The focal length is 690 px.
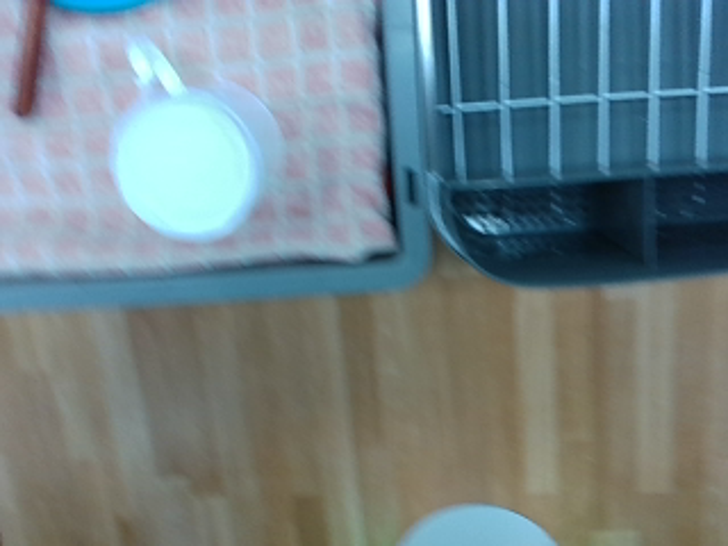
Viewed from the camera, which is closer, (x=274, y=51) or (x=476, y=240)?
(x=274, y=51)

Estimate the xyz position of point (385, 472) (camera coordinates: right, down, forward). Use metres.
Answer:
(0.008, 0.162, 0.562)

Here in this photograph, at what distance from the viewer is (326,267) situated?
39.5 cm

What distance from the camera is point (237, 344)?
53.5 cm

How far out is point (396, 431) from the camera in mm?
552

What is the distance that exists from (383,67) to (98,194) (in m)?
0.181

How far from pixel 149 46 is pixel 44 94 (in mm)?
69

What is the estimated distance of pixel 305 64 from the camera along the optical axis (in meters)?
0.385

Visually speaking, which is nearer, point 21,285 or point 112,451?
point 21,285

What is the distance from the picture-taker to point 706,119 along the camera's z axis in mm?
443

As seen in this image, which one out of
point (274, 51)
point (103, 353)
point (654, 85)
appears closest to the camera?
point (274, 51)

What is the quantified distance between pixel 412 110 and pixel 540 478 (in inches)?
13.20

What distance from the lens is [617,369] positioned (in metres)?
0.533

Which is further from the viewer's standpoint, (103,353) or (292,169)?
(103,353)

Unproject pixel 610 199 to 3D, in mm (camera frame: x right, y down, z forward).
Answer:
(139, -43, 414)

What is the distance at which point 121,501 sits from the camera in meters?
0.576

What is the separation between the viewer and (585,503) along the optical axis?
22.23 inches

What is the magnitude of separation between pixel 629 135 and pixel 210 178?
0.271 metres

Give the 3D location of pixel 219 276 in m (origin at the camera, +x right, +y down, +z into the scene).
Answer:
(-0.089, 0.003, 0.396)

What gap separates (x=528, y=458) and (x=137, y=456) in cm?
31.3

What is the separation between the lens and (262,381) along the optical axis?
21.36 inches

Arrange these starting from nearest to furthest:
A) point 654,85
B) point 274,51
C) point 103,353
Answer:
point 274,51, point 654,85, point 103,353

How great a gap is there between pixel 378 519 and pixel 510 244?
0.883 feet
